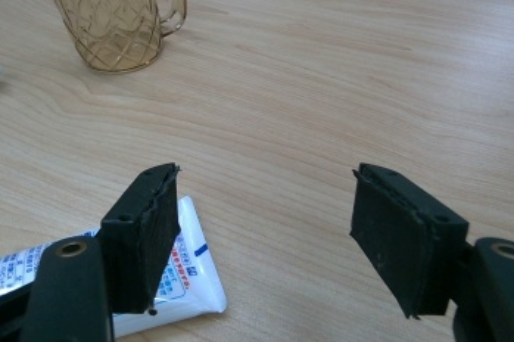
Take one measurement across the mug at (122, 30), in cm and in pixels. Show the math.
Real size: about 8.9 cm
Opposite edges: (68, 30), (177, 30)
Size in pixels = 177 - 68 = 109 px
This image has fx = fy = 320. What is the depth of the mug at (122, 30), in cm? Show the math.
Distance = focal length * real size / size in pixels = 320 * 8.9 / 109 = 26.1 cm
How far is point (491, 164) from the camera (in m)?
0.196
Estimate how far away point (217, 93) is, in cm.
24.2
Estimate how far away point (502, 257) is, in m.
0.061
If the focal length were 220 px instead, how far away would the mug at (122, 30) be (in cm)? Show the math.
Distance = focal length * real size / size in pixels = 220 * 8.9 / 109 = 18.0 cm
